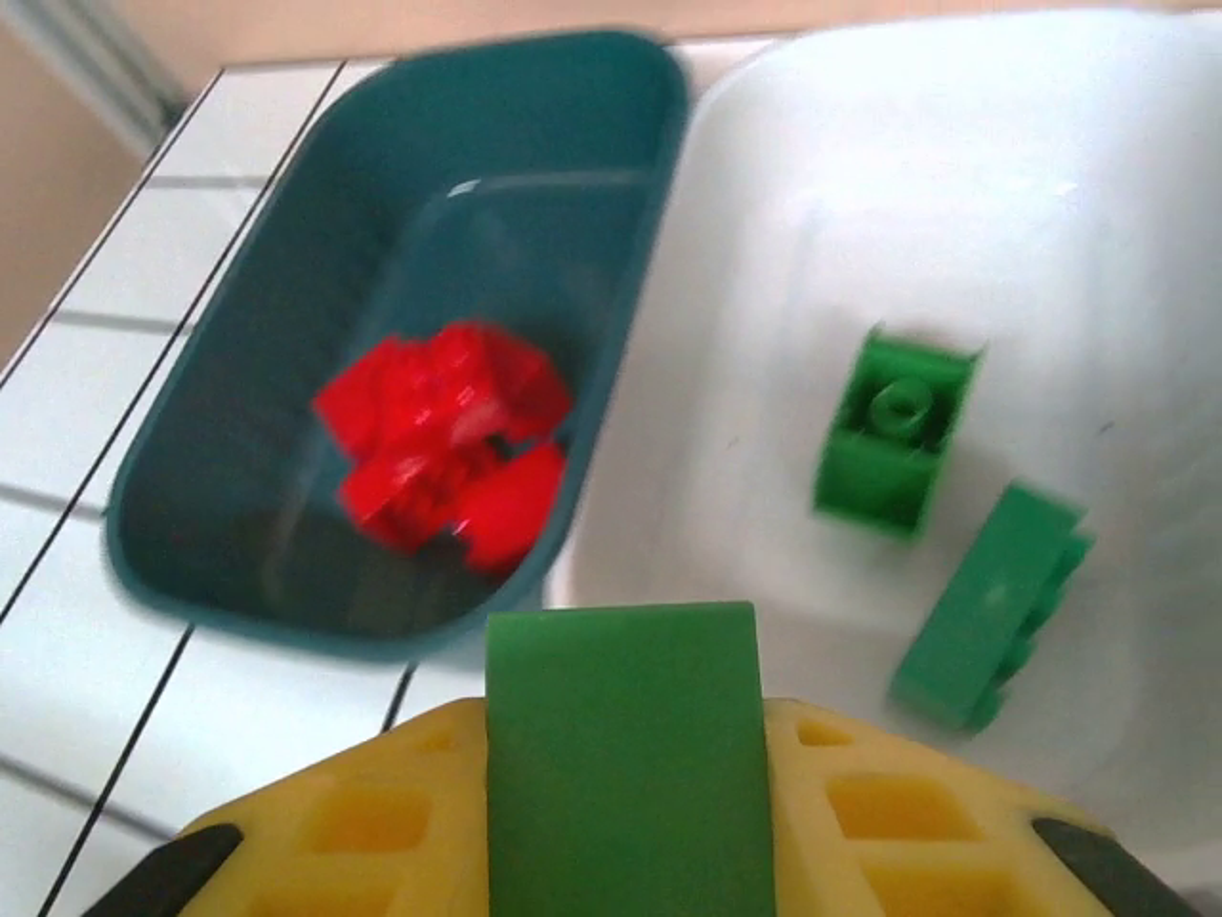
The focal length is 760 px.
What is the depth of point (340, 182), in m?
0.316
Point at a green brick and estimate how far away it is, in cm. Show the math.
Pixel: (625, 711)
Edges: (489, 765), (766, 759)
Size in pixels = sqrt((766 - 489)^2 + (765 - 759)^2) = 277 px
True size: about 2.8 cm
Depth = focal length * true size / size in pixels = 760 * 2.8 / 277 = 7.7 cm
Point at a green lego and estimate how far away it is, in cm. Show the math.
Pixel: (1003, 593)
Edges: (932, 718), (1054, 500)
Size in pixels = sqrt((1054 - 932)^2 + (718 - 500)^2) = 250 px
True size: about 6.5 cm
Depth = focal length * true size / size in pixels = 760 * 6.5 / 250 = 19.8 cm
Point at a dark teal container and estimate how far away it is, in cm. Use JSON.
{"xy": [482, 182], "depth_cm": 34.5}
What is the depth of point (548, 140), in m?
0.322
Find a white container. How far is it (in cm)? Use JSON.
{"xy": [999, 182], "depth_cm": 26.7}
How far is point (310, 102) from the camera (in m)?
0.438
